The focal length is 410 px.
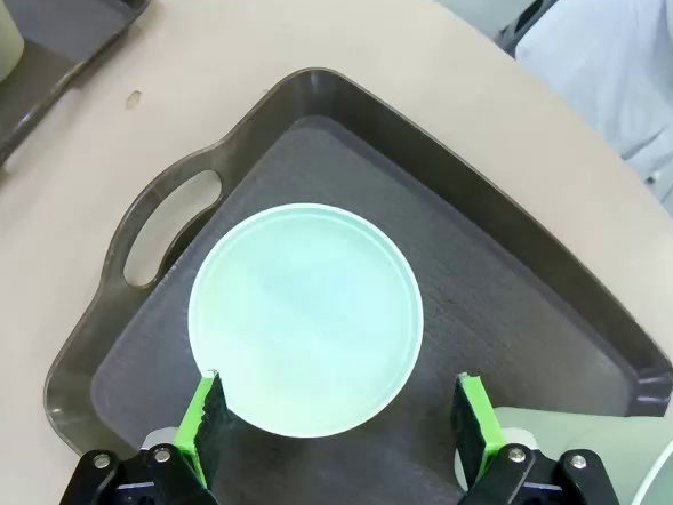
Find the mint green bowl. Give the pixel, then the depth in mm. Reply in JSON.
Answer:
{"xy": [307, 315], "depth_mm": 203}

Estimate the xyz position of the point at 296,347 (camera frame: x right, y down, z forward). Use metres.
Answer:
(-0.020, 0.047, 0.199)

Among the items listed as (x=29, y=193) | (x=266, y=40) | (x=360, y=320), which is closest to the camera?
(x=360, y=320)

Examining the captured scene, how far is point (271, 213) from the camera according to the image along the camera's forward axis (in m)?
0.195

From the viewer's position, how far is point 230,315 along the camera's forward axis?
0.191 metres

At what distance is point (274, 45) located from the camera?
0.935ft

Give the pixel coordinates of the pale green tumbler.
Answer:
(603, 435)

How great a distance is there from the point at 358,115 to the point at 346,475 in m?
0.226

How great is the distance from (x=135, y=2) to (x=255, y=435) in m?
0.332

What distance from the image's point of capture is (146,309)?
0.231 metres

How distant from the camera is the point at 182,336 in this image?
9.03 inches

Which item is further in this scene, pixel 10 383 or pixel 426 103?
pixel 426 103

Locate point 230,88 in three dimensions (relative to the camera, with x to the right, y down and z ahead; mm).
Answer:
(-75, -117, 273)

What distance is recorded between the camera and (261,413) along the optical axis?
7.08 inches

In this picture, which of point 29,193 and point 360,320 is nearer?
point 360,320

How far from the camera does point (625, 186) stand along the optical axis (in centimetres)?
30.5

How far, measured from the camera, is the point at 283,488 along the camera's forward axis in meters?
0.218

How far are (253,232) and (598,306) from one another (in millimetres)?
245

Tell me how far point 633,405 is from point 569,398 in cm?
7.7
